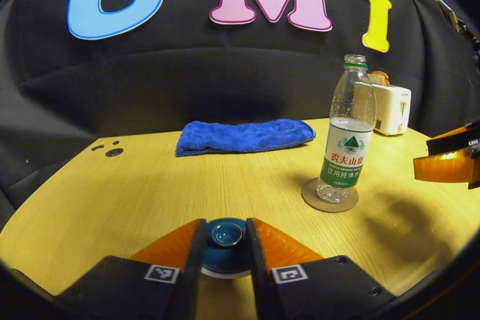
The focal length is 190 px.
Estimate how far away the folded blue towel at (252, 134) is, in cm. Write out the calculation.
Physical size ≈ 33.9 cm
Opposite edges: (178, 139), (315, 131)
Size in the image = √((315 − 178)² + (139 − 131)²) = 137 px
Depth = focal length × physical size ÷ size in the image = 190 × 33.9 ÷ 137 = 47.0 cm
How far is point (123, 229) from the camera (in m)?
0.203
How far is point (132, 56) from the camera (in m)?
0.418
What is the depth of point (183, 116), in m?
0.545
